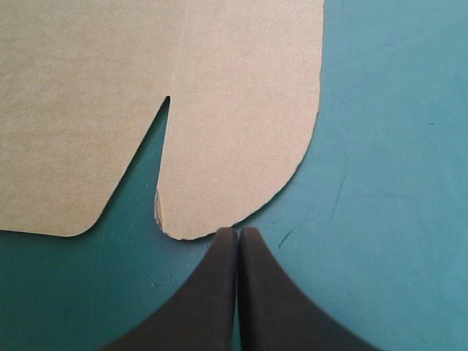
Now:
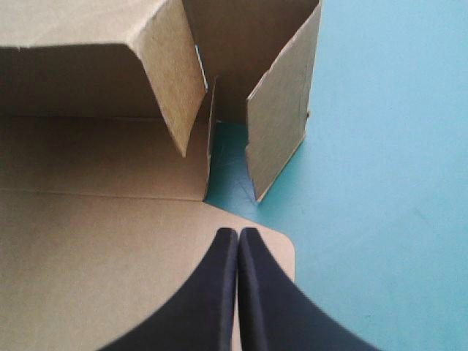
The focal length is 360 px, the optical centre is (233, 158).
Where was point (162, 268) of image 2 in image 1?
[142, 67]
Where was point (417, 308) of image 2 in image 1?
out of view
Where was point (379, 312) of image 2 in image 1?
[449, 123]
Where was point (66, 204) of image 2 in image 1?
out of view
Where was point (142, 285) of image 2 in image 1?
[112, 86]
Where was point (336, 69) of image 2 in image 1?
out of view
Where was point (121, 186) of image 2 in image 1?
out of view
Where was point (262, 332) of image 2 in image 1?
on the gripper
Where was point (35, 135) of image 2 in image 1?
out of view
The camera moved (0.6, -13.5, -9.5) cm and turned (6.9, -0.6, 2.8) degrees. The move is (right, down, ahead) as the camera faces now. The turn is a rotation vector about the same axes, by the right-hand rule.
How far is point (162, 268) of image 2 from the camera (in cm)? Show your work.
In image 1: (142, 67)
Lens distortion: small
Without the rotation = (142, 67) rotated by (-6.9, 0.6, -2.8) degrees = (145, 116)
Parallax in y = 116 − 268 = -152 px
Pixels from centre = 116 − 158 = -42 px
Depth = (focal length × move down − pixels from centre × move ahead) / parallax = (360 × (-13.5) − (-42) × (-9.5)) / (-152) = (-4860 − 399) / (-152) = -5259 / (-152) = 34.6 cm
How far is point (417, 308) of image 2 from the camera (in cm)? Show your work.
In image 1: out of view, so can't triangulate
Depth by eye ≈ 31.6 cm
